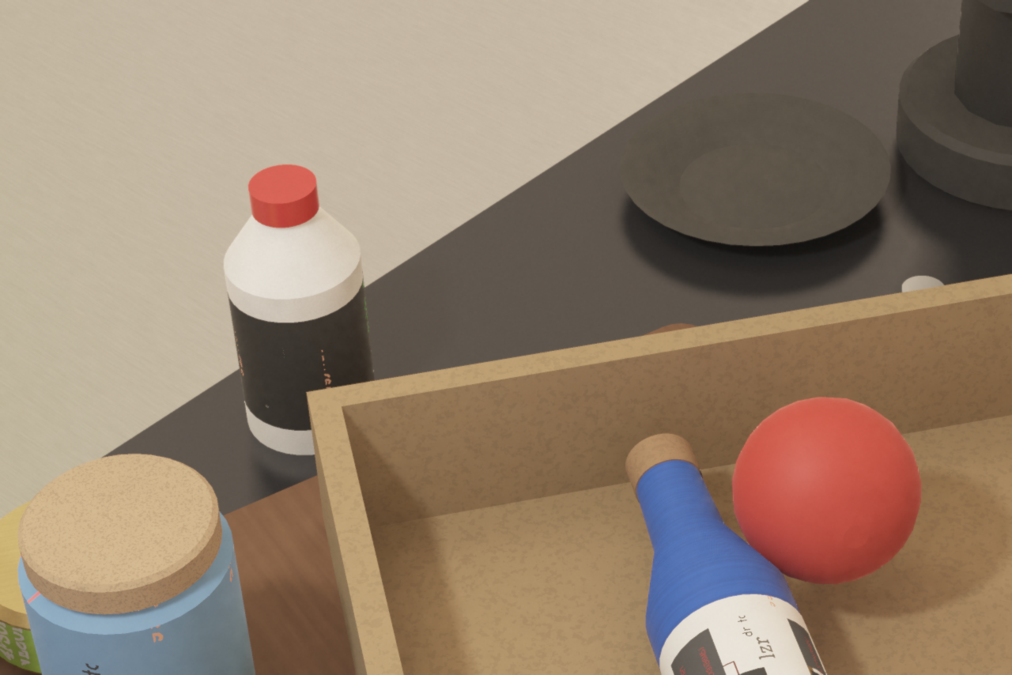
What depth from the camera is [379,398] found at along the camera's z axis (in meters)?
0.964

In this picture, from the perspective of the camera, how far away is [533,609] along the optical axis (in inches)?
37.90

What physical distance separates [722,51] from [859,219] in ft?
5.652

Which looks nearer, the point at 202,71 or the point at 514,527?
the point at 514,527

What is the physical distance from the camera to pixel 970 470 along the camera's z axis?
1.017 m

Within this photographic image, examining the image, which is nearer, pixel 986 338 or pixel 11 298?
pixel 986 338

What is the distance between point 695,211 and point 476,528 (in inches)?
10.12

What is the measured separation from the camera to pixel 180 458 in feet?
3.460

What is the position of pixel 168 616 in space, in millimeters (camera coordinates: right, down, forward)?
(-121, 100, 818)

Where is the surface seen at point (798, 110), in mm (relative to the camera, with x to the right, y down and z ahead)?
(158, -123, 1231)

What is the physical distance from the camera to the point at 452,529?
100.3 centimetres

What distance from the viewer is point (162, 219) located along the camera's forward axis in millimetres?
2617

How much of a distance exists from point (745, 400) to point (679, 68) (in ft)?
6.067

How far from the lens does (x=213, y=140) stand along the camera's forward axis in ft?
8.990

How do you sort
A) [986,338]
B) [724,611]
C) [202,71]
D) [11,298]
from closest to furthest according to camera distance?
1. [724,611]
2. [986,338]
3. [11,298]
4. [202,71]

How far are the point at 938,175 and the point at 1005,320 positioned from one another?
19.0cm

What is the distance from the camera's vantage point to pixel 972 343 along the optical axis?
1.013 meters
